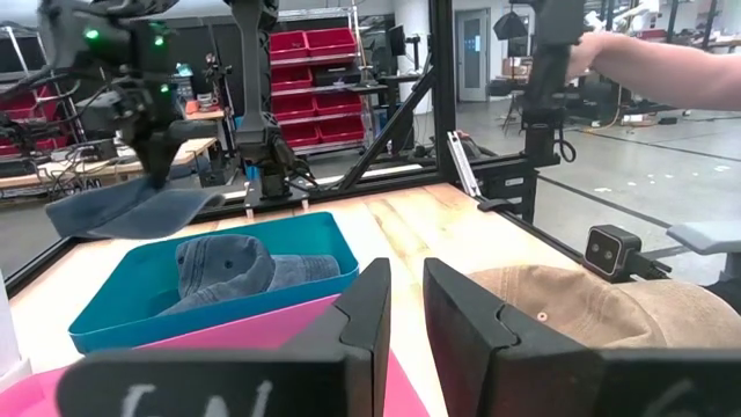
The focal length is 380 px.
Check the distance from my fingertips to the tan hat.
(a) 287 millimeters (b) 152 millimeters (c) 43 millimeters (d) 81 millimeters
a
